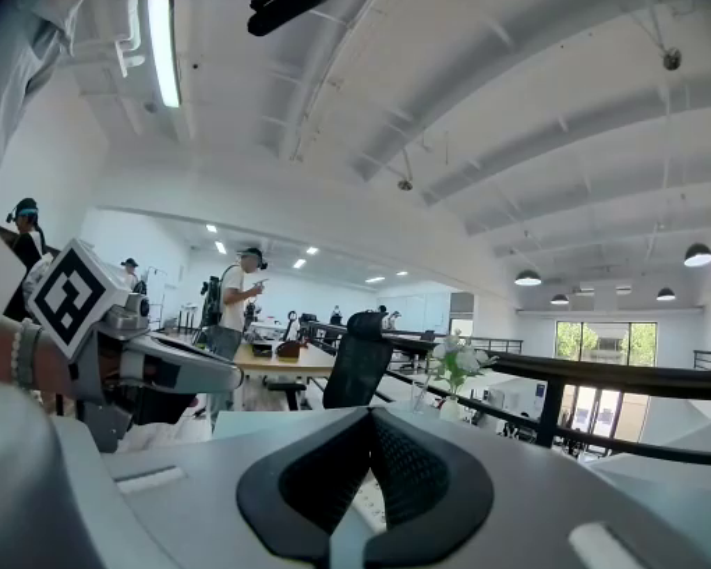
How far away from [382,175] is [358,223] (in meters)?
0.913

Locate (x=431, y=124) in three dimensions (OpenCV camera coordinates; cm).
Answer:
(86.8, -193.3, 214.1)

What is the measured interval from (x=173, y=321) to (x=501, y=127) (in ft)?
28.500

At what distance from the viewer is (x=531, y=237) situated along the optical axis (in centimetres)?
362.2

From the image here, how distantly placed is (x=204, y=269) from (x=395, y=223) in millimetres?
5830

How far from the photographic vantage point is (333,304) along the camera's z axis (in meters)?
5.505

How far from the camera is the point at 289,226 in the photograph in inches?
121.86

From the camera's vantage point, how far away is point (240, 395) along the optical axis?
1.080 metres

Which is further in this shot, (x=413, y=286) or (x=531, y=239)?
(x=413, y=286)

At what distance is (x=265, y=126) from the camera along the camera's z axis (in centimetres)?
251.7

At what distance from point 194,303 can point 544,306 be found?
10.275m

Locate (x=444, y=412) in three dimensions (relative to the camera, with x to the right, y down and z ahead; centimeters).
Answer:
(26.6, 38.4, 53.5)

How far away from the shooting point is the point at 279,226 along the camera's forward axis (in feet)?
9.969

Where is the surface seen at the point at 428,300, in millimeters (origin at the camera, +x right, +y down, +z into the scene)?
(1934, 406, 5348)

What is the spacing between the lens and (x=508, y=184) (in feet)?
9.664

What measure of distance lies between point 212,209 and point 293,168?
4.575ft

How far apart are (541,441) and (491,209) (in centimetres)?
440.9

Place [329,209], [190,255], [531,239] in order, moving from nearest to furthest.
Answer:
1. [329,209]
2. [531,239]
3. [190,255]

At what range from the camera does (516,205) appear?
10.935 ft

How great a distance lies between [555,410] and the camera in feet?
1.402

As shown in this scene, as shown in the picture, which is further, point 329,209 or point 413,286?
point 413,286

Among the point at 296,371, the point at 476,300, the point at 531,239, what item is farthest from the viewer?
the point at 476,300

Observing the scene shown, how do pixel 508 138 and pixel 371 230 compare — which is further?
pixel 371 230
